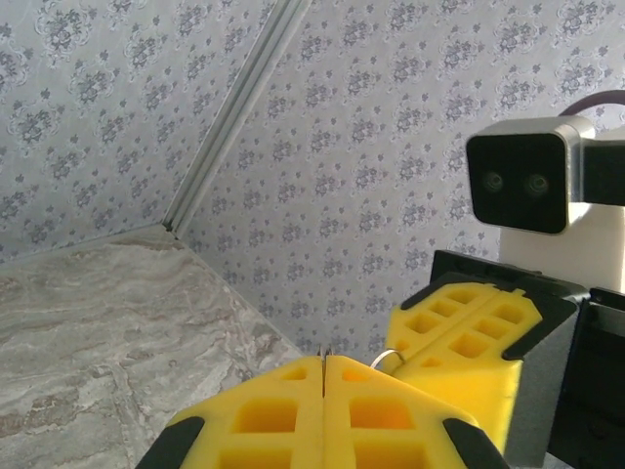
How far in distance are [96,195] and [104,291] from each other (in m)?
0.167

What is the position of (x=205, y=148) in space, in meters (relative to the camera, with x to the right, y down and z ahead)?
(-0.239, -0.186, 0.819)

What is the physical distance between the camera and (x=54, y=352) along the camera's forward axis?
0.511 m

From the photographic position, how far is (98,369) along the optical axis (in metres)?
0.527

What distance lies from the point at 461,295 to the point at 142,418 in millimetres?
515

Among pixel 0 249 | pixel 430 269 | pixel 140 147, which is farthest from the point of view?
pixel 430 269

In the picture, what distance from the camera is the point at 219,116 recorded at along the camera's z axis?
78.9 cm

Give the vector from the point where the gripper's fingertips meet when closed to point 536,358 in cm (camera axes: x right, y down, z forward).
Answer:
(6.7, 0.3, 2.5)

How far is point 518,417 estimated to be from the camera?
0.389ft

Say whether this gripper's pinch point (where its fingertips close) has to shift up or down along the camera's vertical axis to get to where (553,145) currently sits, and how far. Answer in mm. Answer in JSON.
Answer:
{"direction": "up", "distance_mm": 67}

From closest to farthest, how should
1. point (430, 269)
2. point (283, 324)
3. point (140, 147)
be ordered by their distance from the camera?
point (140, 147) → point (430, 269) → point (283, 324)

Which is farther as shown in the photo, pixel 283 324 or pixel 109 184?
pixel 283 324

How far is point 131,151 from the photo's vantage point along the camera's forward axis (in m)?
0.656

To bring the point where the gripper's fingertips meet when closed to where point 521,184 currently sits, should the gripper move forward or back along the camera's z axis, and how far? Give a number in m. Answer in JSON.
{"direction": "forward", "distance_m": 0.058}

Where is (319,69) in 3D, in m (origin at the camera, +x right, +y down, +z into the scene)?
(0.005, -0.315, 0.728)

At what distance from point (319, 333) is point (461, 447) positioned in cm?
81.9

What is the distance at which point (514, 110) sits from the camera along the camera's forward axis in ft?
2.052

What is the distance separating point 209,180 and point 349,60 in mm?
397

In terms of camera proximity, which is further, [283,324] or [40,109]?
[283,324]

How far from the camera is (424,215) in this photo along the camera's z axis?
2.349 ft

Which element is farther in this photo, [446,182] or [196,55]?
[446,182]

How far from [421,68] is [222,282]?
1.885ft

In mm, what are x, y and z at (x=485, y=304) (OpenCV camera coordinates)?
(62, 25, 140)

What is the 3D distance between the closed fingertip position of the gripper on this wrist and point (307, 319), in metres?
0.780

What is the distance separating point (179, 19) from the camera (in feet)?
1.806

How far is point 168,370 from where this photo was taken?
0.588 meters

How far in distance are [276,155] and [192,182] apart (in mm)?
209
